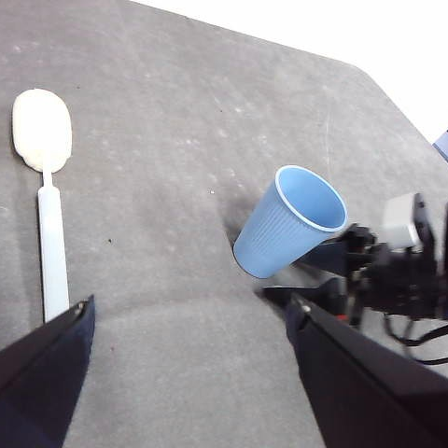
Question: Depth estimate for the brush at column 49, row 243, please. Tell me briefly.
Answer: The depth of the brush at column 49, row 243 is 356 mm.

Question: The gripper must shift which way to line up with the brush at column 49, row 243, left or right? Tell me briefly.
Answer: To line up with the brush at column 49, row 243, the gripper must shift left.

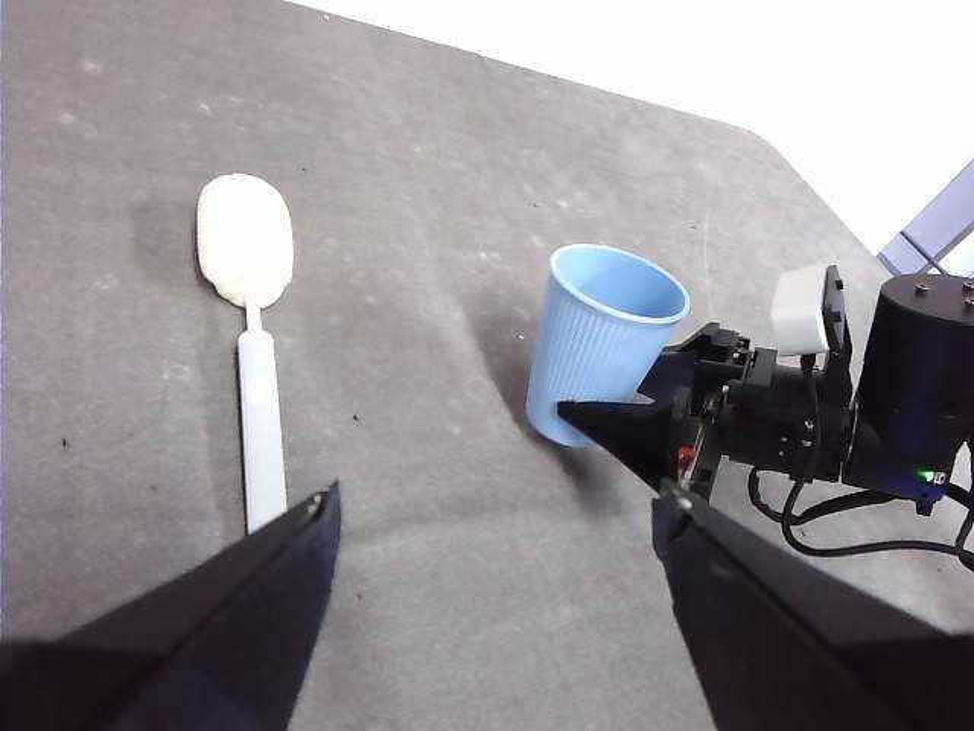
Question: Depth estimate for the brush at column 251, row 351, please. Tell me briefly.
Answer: The depth of the brush at column 251, row 351 is 381 mm.

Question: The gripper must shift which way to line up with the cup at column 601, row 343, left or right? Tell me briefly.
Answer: To line up with the cup at column 601, row 343, the gripper must shift right.

